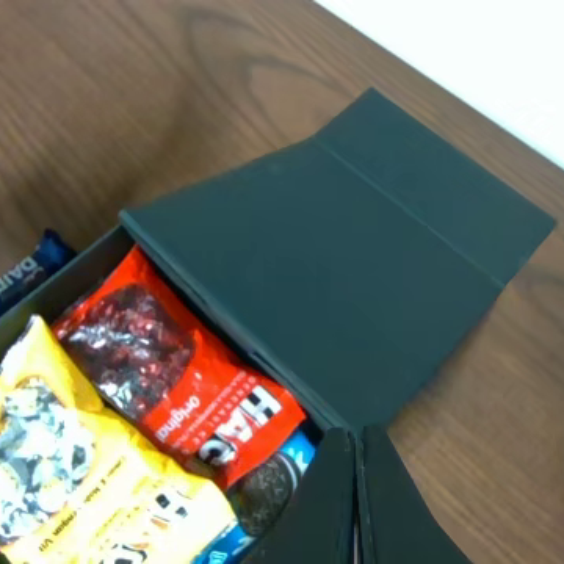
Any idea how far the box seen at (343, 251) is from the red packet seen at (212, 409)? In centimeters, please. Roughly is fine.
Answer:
13 centimeters.
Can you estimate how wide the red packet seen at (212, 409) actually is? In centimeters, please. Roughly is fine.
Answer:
7 centimeters.
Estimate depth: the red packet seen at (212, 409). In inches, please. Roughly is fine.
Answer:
11 inches.
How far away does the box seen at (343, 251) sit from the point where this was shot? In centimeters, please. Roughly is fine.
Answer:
35 centimeters.
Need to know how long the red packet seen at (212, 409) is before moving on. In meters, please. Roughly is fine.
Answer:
0.15 meters.
